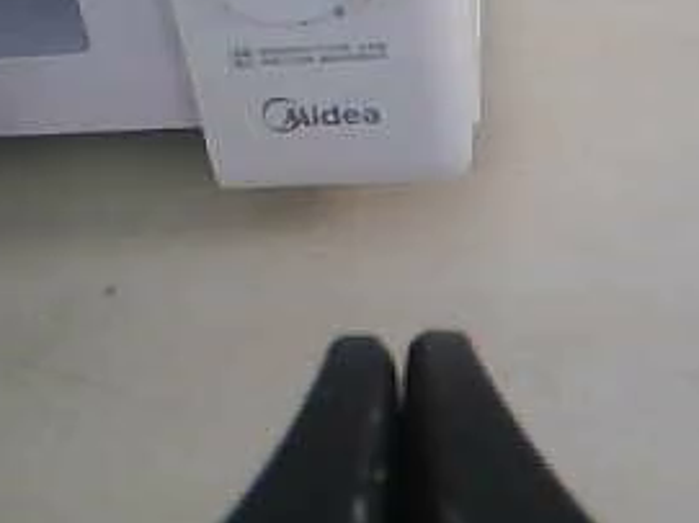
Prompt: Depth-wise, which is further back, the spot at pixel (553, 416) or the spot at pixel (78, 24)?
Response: the spot at pixel (78, 24)

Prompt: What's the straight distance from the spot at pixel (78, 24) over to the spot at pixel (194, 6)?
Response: 8.7 cm

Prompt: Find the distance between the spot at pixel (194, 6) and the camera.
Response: 35.5 cm

